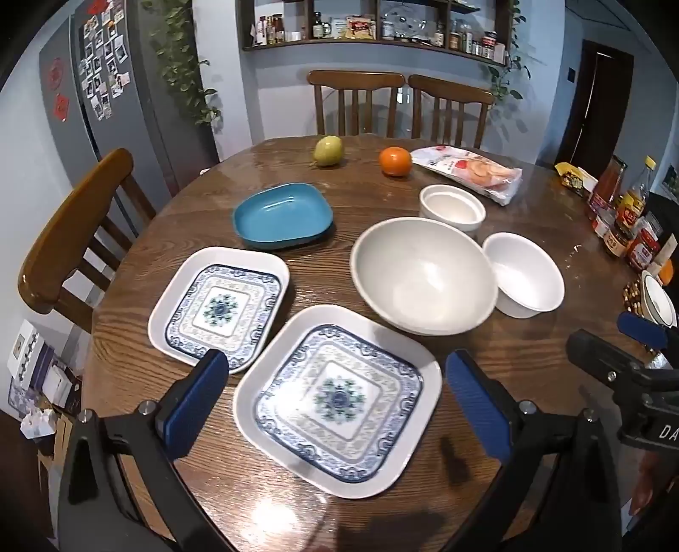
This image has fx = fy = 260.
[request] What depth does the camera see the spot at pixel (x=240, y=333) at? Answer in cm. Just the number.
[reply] 24.3
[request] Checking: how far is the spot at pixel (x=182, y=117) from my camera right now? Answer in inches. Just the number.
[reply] 35.3
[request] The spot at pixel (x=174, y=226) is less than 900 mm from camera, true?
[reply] yes
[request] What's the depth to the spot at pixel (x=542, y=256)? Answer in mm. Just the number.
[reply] 254
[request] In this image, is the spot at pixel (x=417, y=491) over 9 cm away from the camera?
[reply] yes
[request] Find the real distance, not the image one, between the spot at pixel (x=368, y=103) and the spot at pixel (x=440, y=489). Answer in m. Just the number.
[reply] 1.302
